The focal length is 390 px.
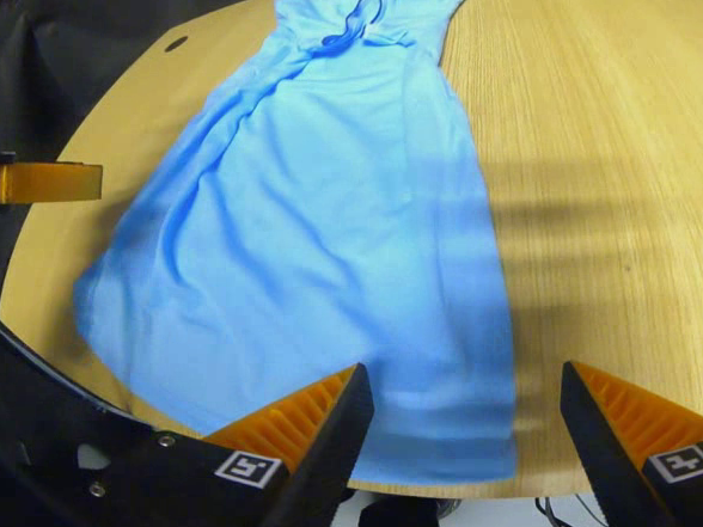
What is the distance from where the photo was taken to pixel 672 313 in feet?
0.46

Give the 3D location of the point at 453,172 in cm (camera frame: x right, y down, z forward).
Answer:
(6.0, -6.1, 21.7)

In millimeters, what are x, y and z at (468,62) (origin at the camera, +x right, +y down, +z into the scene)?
(92, -195, 276)

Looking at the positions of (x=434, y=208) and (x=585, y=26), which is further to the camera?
(x=585, y=26)

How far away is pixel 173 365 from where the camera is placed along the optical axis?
0.743ft

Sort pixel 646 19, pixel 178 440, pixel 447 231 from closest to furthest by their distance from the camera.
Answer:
1. pixel 178 440
2. pixel 447 231
3. pixel 646 19

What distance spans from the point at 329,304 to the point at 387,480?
0.11 m

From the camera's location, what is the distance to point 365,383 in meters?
0.16

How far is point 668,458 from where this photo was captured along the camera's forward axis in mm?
56

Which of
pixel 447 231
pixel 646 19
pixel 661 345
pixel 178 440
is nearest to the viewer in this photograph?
pixel 178 440

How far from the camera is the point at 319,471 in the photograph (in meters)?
0.09

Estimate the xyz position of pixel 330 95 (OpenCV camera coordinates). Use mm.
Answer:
(-25, -160, 300)

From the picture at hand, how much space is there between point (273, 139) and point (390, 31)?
0.565ft

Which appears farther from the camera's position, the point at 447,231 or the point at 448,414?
the point at 447,231

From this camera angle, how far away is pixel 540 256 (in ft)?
0.59

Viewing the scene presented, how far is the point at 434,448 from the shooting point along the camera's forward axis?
156mm

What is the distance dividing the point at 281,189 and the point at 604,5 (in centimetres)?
42.6

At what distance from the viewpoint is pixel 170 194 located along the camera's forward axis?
29.8 centimetres

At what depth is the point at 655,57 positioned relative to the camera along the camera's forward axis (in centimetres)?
21.1

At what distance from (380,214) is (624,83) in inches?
8.92

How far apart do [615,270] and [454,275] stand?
0.08 meters

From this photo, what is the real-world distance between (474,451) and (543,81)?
28.9 centimetres

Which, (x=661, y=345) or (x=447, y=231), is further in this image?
(x=447, y=231)
